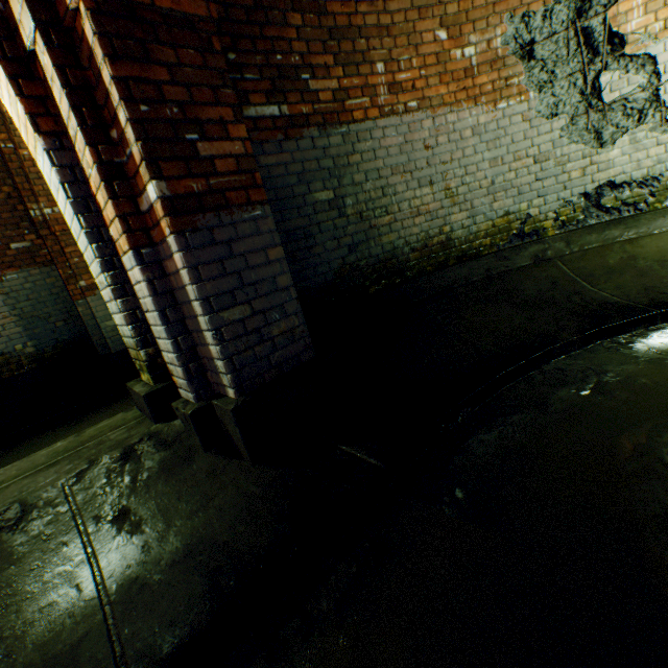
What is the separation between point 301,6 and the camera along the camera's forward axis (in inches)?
110

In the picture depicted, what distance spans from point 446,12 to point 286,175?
2.35 meters

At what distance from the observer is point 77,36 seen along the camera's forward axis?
5.67 feet

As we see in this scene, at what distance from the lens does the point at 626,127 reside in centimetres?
354

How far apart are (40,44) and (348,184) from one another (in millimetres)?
2300

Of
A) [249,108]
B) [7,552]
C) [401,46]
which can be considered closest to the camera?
[7,552]

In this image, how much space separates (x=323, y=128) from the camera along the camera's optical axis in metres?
3.12

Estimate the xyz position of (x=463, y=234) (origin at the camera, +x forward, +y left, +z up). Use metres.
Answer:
(3.90, -1.52, 1.16)

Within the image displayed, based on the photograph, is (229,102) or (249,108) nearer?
(229,102)

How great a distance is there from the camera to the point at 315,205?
10.4 feet

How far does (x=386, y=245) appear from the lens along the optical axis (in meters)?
3.60

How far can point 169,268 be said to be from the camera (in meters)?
2.05

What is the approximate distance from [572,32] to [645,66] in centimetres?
80

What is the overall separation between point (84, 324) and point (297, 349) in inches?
224

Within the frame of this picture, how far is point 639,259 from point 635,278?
361 mm

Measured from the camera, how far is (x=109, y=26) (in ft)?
5.26

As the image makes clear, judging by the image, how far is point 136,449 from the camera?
6.85 feet

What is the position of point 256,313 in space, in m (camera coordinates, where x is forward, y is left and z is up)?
(2.13, 0.50, 0.13)

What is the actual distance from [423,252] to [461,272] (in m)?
0.52

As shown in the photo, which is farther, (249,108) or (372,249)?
(372,249)

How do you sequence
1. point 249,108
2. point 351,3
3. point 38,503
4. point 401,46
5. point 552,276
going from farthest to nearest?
point 552,276, point 401,46, point 351,3, point 249,108, point 38,503

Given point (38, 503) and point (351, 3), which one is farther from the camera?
point (351, 3)

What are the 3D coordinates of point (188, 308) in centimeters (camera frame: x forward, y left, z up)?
(207, 90, 16)
